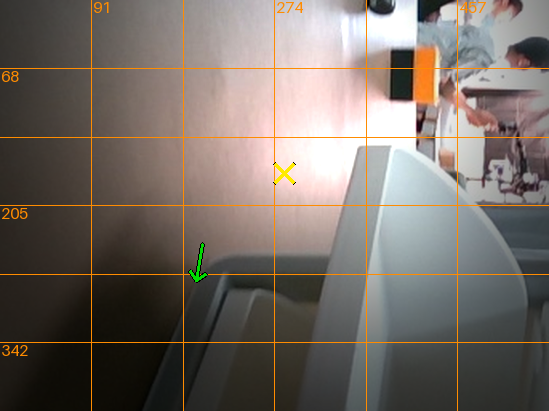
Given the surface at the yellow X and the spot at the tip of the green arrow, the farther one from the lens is the surface at the yellow X.
